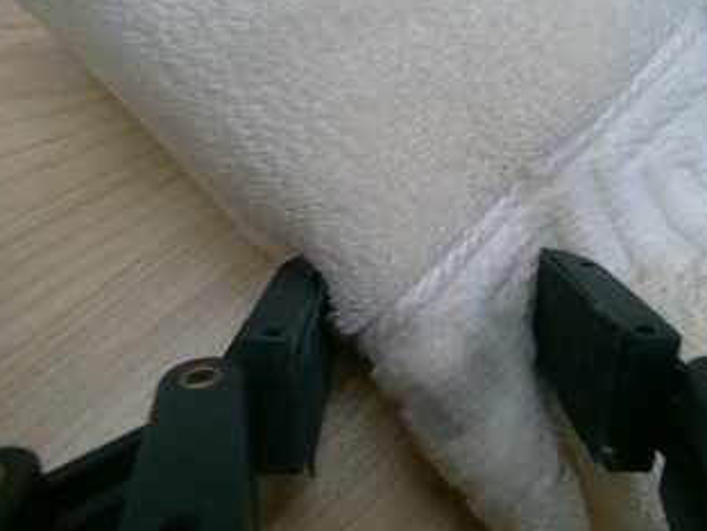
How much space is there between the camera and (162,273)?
4.34 inches

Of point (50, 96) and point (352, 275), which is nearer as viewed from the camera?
point (352, 275)

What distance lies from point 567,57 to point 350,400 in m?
0.089

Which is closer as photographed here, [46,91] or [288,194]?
[288,194]

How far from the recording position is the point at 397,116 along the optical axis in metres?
0.088

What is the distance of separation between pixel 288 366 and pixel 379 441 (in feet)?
0.142

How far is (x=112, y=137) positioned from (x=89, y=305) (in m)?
0.044

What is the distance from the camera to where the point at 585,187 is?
0.105m

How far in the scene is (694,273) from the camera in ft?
0.333

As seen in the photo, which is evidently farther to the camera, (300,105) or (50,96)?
(50,96)

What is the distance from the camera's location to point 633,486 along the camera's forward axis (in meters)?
0.076

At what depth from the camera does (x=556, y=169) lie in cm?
10.2

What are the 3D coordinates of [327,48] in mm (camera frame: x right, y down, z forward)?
(-4, -37, 85)

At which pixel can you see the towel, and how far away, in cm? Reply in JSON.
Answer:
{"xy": [449, 103], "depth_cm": 9.2}

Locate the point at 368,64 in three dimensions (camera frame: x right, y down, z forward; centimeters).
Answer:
(0.3, -3.6, 8.7)

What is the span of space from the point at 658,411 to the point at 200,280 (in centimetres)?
9.1

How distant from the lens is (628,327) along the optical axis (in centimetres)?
6.5

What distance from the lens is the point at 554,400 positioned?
8.6 centimetres
